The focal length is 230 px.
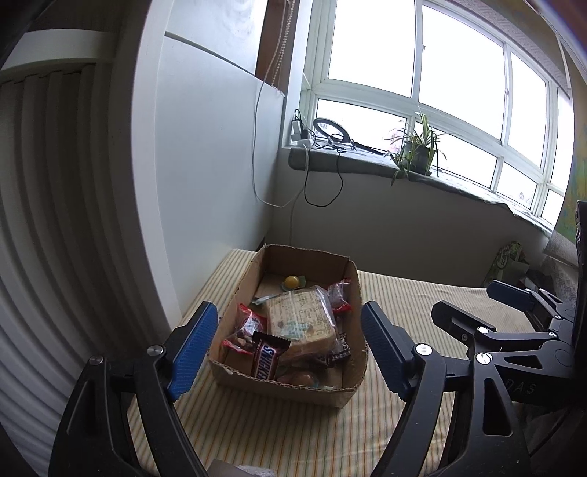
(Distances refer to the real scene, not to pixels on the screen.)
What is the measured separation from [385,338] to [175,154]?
0.28m

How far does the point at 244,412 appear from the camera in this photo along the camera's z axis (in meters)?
0.20

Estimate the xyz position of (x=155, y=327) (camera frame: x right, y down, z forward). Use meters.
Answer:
(-0.199, 0.124, 0.276)

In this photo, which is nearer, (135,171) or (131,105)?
(131,105)

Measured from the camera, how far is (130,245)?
0.21 m

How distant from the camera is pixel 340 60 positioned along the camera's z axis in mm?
1103

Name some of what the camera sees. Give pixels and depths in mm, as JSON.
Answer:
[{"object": "yellow jelly cup", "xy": [292, 281], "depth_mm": 391}]

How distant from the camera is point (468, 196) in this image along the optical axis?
0.68 meters

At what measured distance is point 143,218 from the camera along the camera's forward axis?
19.8 cm

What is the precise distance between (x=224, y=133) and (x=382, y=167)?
0.58 m

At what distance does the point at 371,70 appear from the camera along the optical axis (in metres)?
1.10

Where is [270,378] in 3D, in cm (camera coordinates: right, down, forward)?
(-2.0, 14.6, 21.5)

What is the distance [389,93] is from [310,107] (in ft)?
1.82

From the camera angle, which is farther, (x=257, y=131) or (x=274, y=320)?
(x=257, y=131)

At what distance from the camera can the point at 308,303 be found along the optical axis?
0.946 feet

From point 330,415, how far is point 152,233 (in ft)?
0.96

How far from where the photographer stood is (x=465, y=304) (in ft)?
1.27

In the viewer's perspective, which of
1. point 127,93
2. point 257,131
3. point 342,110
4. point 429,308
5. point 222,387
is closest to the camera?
point 127,93
